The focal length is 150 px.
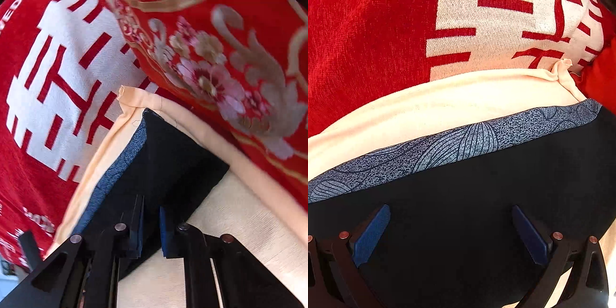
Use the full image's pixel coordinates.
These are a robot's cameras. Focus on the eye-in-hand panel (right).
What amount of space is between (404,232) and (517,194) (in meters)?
0.10

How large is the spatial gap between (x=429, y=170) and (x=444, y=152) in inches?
0.89

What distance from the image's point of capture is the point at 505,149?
148mm

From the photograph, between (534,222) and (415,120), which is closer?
(534,222)

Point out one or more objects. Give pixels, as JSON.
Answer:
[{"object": "blue patterned band", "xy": [448, 146]}, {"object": "pants", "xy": [471, 201]}, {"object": "cream cloth", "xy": [436, 104]}]

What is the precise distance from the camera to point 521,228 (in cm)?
9.1

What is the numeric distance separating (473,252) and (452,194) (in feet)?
0.18

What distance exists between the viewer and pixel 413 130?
0.14 metres

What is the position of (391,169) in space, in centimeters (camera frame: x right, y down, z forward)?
(-6.9, 1.5, 13.1)

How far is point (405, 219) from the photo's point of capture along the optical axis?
0.365ft

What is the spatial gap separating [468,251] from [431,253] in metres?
0.03

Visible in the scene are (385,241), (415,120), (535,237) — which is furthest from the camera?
(415,120)

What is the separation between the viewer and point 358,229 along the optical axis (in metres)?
0.07

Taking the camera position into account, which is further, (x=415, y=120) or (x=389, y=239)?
(x=415, y=120)

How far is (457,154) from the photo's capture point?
14.1cm

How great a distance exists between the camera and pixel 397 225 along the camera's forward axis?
0.355 feet

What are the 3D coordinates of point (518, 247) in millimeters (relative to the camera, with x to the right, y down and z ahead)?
(48, 75, 96)

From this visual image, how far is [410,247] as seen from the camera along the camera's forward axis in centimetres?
9.8
